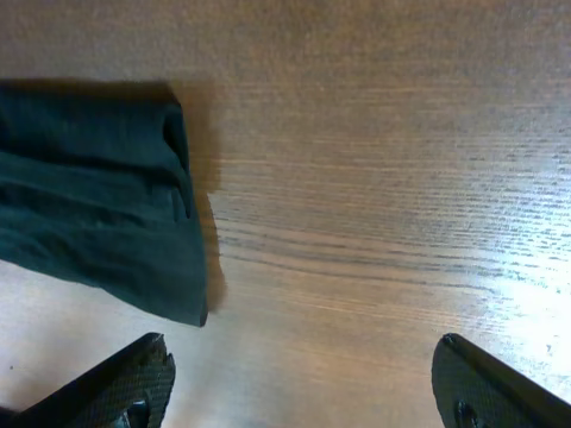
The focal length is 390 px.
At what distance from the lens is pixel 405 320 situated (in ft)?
0.726

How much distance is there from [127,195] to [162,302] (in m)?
0.092

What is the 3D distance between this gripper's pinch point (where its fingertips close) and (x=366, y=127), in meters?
0.110

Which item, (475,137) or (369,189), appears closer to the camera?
(475,137)

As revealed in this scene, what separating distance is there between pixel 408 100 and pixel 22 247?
28.8cm

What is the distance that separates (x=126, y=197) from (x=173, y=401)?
23.5 centimetres

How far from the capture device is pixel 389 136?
0.169m

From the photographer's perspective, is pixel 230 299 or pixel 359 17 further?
pixel 230 299

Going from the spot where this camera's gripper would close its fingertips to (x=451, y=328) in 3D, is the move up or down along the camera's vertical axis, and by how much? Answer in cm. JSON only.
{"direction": "down", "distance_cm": 3.0}

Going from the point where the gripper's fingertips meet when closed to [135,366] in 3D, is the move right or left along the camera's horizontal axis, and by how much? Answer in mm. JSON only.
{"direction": "left", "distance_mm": 34}

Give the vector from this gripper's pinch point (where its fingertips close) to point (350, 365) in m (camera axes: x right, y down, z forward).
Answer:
(0.040, 0.067, 0.163)

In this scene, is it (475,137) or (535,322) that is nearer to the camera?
(475,137)

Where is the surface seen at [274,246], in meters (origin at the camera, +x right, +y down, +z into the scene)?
(-0.006, 0.019, 0.224)

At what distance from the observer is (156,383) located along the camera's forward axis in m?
0.090

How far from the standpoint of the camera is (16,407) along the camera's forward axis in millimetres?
513

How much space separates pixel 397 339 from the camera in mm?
231

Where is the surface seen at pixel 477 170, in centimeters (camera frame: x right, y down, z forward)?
(8.4, -1.9, 16.4)

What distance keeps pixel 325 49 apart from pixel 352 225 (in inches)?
3.40

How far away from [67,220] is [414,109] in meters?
0.216

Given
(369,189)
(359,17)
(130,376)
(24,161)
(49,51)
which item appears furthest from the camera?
(24,161)

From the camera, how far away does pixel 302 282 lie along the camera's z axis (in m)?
0.231

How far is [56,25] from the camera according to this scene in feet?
0.644

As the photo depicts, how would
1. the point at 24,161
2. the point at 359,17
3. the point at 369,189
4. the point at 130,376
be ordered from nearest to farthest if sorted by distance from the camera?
the point at 130,376
the point at 359,17
the point at 369,189
the point at 24,161

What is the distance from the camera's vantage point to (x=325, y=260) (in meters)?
0.217

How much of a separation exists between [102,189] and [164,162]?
4.8 cm

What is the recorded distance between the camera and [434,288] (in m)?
0.203

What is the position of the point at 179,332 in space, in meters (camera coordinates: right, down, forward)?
(-0.082, 0.091, 0.301)
